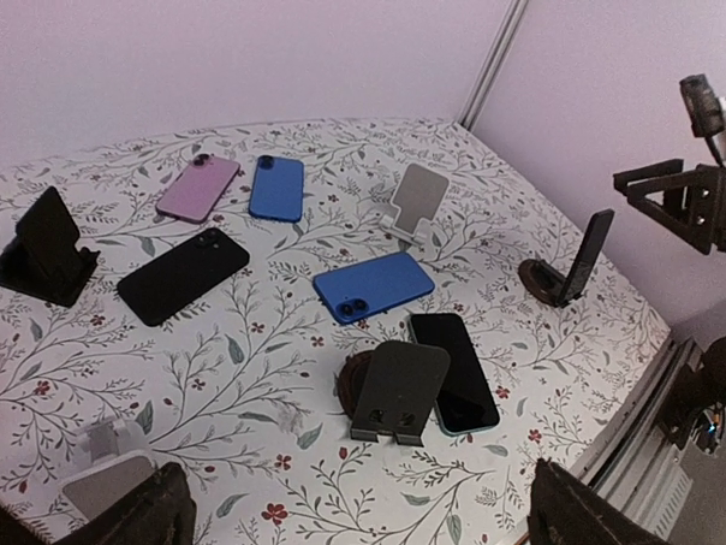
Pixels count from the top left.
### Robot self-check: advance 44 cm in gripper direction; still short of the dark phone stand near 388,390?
nope

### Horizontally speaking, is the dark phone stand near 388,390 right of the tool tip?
yep

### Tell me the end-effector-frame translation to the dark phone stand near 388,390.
right 2.4 cm, down 14.3 cm, forward 20.8 cm

